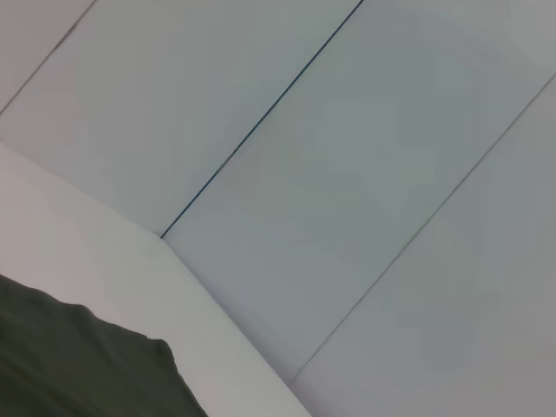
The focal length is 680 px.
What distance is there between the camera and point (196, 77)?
1142 millimetres

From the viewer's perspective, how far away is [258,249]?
1.177 metres

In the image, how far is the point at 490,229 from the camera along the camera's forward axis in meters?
1.000

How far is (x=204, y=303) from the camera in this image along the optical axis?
42.09 inches

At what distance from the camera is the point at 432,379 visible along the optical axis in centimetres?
95.2

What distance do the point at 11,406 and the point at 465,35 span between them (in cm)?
95.3

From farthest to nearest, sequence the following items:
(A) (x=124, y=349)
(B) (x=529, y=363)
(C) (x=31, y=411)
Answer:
(B) (x=529, y=363)
(A) (x=124, y=349)
(C) (x=31, y=411)

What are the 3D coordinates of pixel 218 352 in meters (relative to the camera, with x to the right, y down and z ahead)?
(-0.077, 0.186, 0.884)

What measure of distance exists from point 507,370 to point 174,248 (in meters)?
0.620

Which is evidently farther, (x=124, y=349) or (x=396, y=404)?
(x=396, y=404)

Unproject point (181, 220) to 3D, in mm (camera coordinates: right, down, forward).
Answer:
(-181, 22, 1275)

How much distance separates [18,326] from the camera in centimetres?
51.3

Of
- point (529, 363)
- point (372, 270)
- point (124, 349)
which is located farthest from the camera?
point (372, 270)

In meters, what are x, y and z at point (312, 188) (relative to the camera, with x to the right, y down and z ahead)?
(0.059, -0.034, 1.171)

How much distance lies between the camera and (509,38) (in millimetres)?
1101

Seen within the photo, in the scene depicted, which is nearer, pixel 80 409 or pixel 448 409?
pixel 80 409

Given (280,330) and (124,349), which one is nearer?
(124,349)

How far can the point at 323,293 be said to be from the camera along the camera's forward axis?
1.089 meters

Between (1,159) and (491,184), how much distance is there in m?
0.697

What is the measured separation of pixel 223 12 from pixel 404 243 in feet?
1.540

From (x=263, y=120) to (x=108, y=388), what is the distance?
2.609 ft

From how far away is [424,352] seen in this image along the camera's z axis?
973 millimetres

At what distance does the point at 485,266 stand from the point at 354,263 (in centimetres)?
20.3
